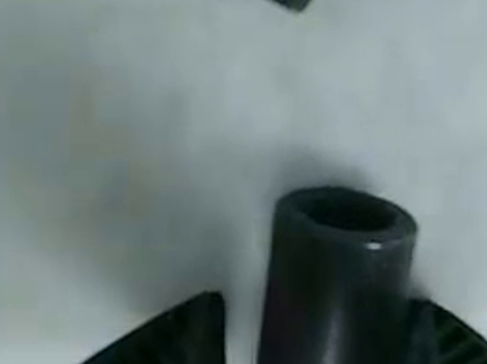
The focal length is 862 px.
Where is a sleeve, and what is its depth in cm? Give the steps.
Pixel: (336, 334)
Opposite edges: (262, 324), (405, 341)
Size in the image = √((405 − 262)² + (341 − 324)²) = 144 px
Physical size ≈ 1.9 cm
Distance from the camera = focal length × physical size / size in the image = 862 × 1.9 / 144 = 11.4 cm
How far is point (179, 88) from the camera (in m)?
0.111
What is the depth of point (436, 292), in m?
0.125
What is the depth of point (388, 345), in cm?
11.4
